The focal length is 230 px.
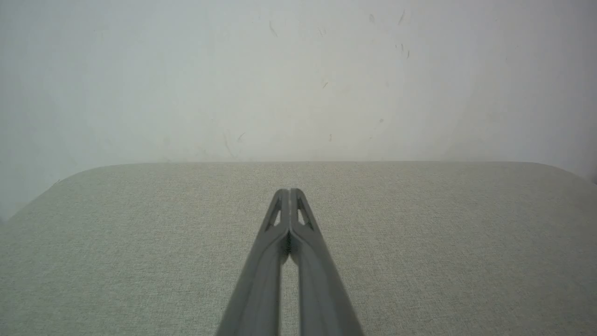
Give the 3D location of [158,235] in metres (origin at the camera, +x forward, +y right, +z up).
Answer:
(0.265, -0.160, -0.086)

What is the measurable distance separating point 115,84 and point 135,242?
392 millimetres

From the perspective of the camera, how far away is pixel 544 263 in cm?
23.6

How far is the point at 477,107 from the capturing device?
1.871 feet

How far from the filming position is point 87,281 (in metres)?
0.214

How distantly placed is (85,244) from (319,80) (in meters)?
0.471

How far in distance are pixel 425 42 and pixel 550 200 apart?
0.367m

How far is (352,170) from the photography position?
16.26 inches

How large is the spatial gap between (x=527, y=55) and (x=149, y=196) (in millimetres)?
835

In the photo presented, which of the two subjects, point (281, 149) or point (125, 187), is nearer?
point (125, 187)

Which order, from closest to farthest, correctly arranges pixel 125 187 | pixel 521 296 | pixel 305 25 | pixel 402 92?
pixel 521 296, pixel 125 187, pixel 305 25, pixel 402 92

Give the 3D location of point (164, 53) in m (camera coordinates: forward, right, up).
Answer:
(0.451, -0.263, 0.216)

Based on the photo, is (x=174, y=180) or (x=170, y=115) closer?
(x=174, y=180)

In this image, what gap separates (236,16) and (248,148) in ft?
0.934

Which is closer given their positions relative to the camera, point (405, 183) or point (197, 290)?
point (197, 290)

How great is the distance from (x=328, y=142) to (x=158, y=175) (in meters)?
0.379

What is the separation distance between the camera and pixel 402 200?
0.328m

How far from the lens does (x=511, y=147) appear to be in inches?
25.35

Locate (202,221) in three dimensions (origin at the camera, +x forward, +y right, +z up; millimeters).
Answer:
(285, -117, -74)

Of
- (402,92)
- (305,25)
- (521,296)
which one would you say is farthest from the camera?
(402,92)

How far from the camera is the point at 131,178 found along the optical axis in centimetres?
38.1

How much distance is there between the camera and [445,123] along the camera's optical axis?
587 mm

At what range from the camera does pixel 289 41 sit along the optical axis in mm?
457
